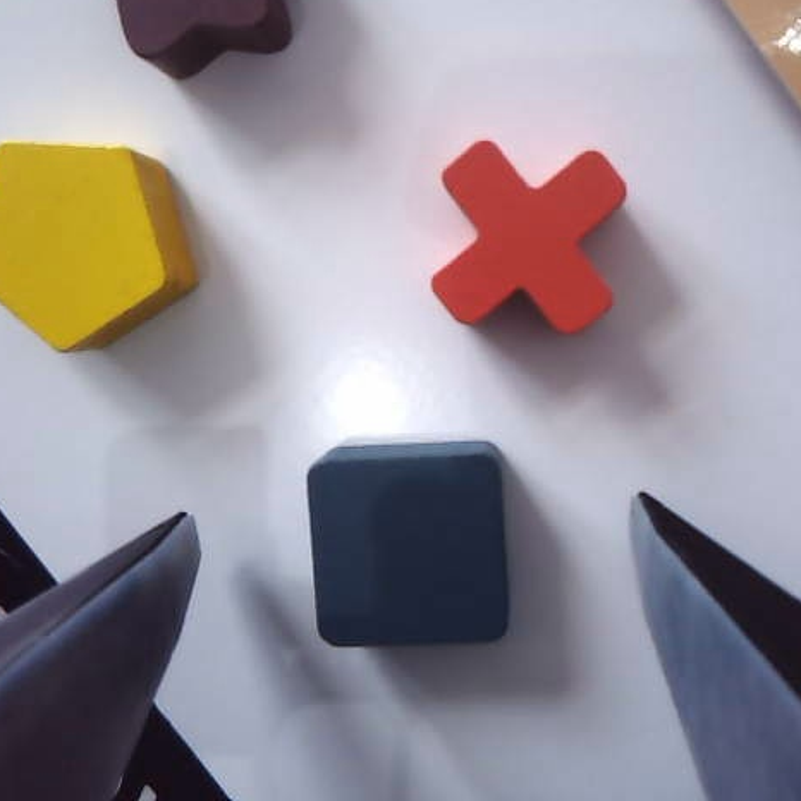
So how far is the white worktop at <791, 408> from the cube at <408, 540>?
About 7.0 centimetres, straight-line.
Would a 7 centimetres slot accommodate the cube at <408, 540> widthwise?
Yes
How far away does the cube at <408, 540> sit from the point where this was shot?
About 12.9 centimetres from the camera.
